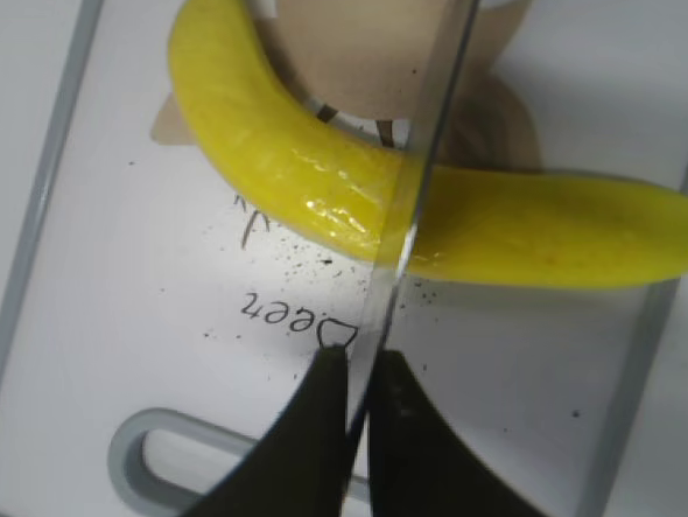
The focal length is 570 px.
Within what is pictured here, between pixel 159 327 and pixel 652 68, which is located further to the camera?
pixel 159 327

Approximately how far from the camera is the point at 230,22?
169mm

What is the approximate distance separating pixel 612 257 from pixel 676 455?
0.276 ft

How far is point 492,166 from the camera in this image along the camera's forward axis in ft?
0.626

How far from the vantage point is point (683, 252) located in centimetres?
15.6

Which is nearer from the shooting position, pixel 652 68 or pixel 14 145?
pixel 652 68

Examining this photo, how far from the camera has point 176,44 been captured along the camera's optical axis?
0.172 m

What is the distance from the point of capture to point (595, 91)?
18.6 centimetres

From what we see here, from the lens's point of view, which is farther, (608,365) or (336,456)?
(608,365)

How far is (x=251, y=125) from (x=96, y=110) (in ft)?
0.254

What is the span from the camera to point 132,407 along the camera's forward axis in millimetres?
212

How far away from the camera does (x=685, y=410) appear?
0.190 meters

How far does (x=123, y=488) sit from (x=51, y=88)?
148 mm

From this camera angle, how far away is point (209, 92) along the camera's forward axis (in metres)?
0.167

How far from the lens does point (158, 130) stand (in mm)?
204

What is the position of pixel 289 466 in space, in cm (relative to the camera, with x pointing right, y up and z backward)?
(-0.7, -2.7, -7.7)

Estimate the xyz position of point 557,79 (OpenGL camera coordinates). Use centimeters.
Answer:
(7.0, 5.8, -18.7)

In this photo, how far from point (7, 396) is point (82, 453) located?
0.036 metres

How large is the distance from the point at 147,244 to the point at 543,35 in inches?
6.05

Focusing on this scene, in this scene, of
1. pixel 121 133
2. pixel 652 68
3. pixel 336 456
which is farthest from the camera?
pixel 121 133

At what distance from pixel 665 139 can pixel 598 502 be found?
12.1cm

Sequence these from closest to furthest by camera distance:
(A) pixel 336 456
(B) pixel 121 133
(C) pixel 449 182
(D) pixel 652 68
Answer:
1. (A) pixel 336 456
2. (C) pixel 449 182
3. (D) pixel 652 68
4. (B) pixel 121 133

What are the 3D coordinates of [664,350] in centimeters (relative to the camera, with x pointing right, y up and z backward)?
(10.5, -3.0, -19.0)
